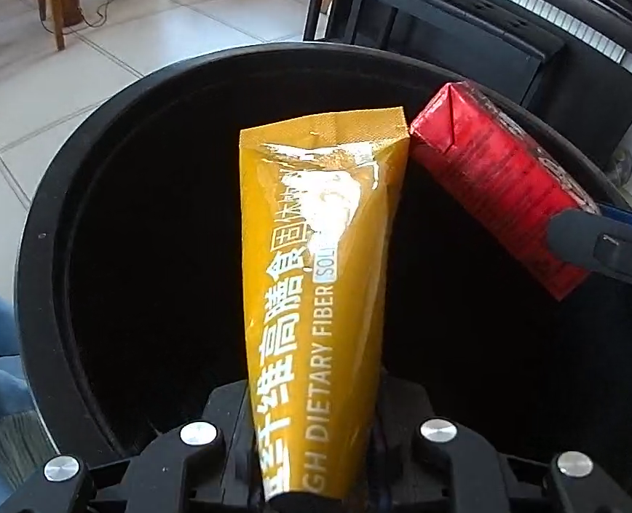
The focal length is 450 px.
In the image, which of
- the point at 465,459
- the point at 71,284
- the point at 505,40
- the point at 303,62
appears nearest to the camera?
the point at 465,459

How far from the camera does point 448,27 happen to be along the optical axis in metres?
1.314

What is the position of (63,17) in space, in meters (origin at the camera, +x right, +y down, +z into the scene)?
(-1.186, -1.103, 1.648)

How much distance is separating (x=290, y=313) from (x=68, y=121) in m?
1.502

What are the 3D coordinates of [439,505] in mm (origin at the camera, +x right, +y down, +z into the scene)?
(20, 41, 64)

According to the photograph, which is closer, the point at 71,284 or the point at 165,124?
the point at 71,284

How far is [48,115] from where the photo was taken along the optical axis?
4.185ft

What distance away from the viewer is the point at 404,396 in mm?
90

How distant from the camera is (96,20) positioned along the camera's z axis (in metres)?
1.782

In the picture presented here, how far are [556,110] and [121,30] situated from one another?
6.171 feet

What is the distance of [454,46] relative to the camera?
5.337ft

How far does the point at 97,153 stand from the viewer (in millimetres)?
151

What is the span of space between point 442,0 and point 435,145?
1432mm

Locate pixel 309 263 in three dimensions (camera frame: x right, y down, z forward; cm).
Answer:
(-0.1, 0.1, 9.4)

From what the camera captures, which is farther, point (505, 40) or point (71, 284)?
point (505, 40)

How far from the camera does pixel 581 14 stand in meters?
1.094

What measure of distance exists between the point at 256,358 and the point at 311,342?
0.039ft

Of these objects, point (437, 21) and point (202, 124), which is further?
point (437, 21)

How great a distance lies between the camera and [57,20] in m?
1.517

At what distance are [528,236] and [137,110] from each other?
0.165 metres

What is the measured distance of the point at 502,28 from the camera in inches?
48.19

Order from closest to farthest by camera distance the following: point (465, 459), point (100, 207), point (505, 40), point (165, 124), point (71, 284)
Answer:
point (465, 459), point (71, 284), point (100, 207), point (165, 124), point (505, 40)
